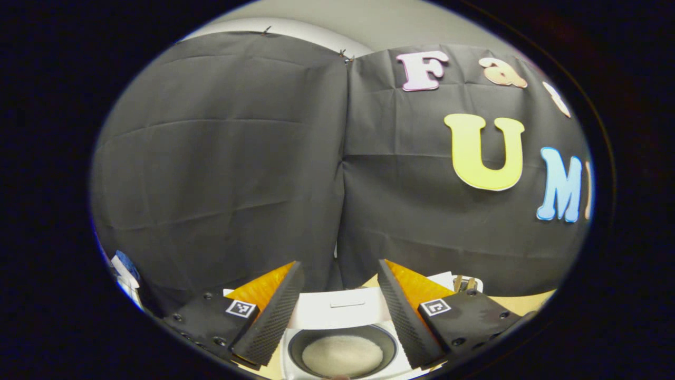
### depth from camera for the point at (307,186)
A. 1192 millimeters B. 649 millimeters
B

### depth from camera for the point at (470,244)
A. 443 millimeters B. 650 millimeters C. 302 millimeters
A

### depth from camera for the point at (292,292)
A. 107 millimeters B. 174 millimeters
A

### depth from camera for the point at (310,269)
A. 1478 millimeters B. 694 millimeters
B

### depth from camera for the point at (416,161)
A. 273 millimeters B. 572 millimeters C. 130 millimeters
B

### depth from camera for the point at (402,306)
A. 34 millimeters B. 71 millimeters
B

